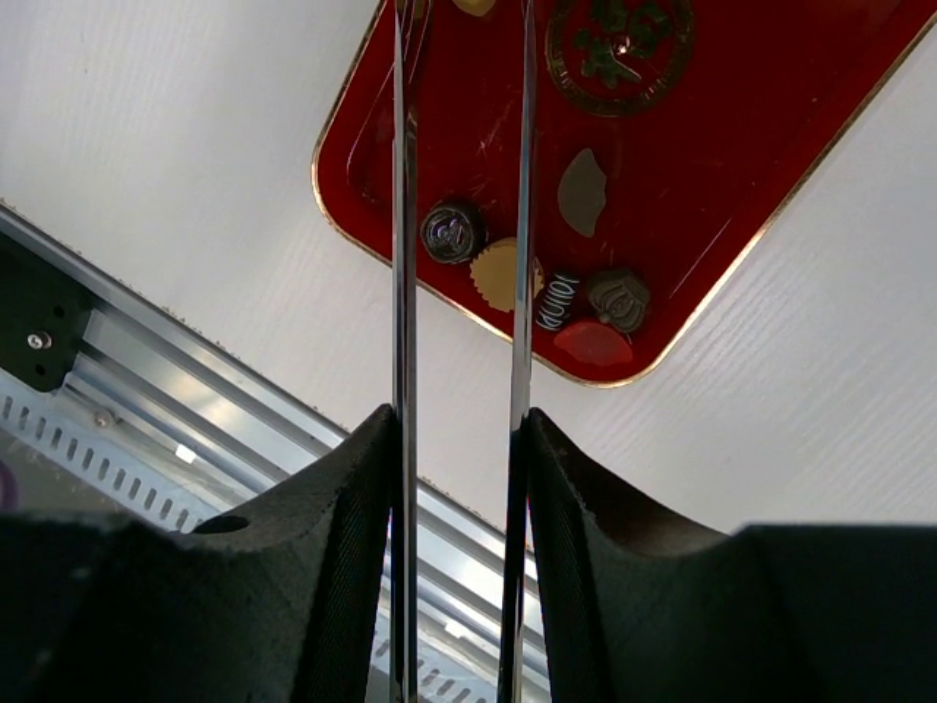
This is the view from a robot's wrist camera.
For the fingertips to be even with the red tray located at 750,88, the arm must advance 0.13 meters.
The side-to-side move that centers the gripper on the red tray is 0.11 meters to the right.
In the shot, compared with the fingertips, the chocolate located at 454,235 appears higher.
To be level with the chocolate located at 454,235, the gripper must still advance 0.11 meters.
